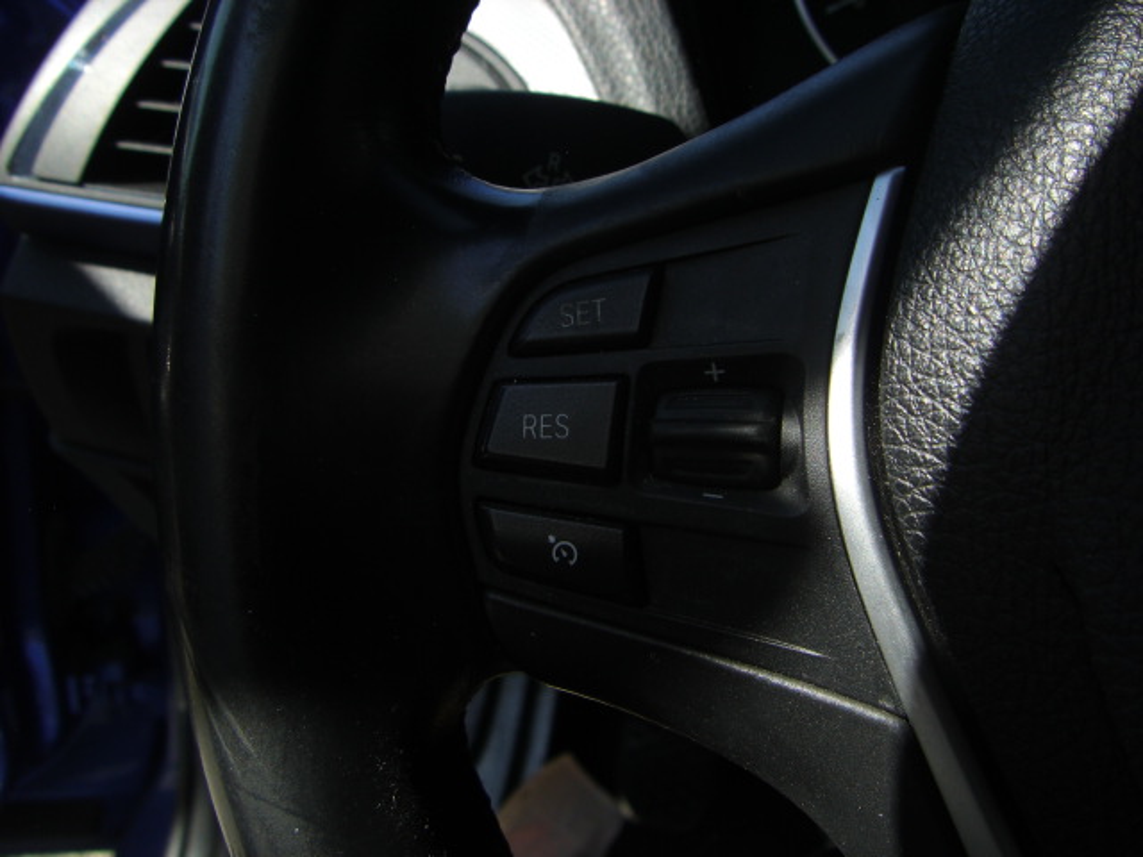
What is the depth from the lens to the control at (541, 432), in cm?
18.0
